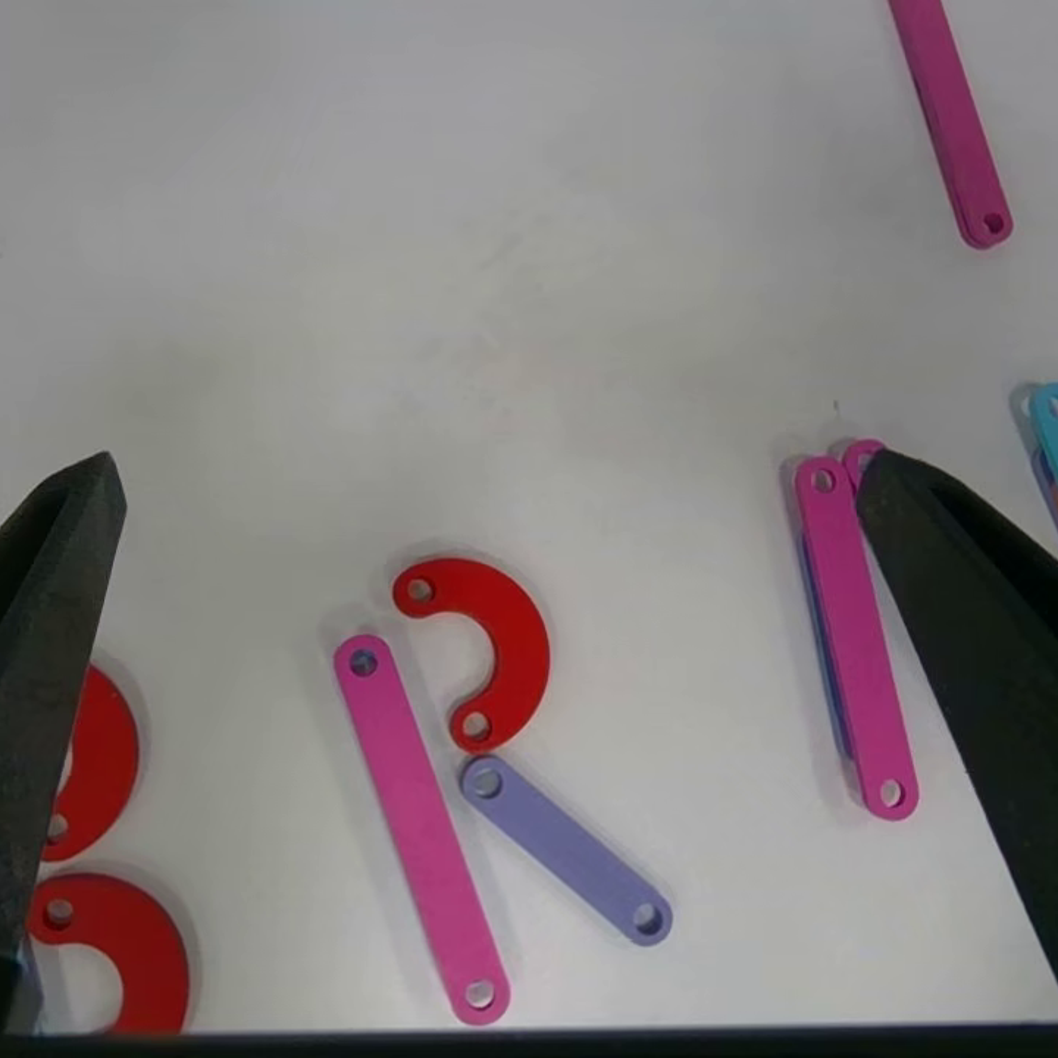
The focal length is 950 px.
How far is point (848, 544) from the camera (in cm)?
34.2
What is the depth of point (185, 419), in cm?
33.8
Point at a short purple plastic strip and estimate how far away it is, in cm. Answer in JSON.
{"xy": [632, 905], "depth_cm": 32.1}
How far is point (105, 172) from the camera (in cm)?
35.3
